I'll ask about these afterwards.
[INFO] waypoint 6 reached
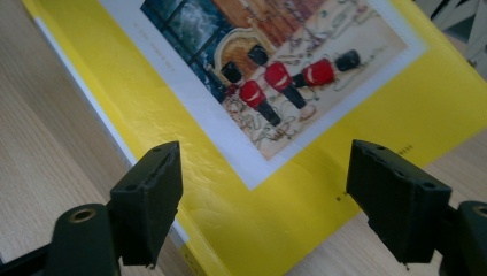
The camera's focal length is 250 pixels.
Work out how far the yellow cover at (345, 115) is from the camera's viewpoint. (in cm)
11.8
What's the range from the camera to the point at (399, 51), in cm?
11.2
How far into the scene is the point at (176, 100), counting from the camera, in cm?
13.0
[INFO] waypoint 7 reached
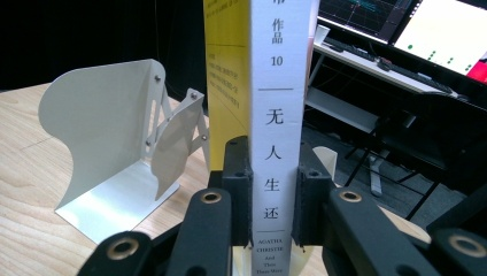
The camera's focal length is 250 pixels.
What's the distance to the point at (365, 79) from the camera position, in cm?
175.7
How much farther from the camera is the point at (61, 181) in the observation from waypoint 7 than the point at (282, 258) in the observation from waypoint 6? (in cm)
21.4
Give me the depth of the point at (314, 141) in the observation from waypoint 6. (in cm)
12.0
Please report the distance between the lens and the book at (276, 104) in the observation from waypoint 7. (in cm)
7.1
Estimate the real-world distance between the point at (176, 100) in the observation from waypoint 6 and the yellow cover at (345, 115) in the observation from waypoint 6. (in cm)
8.4
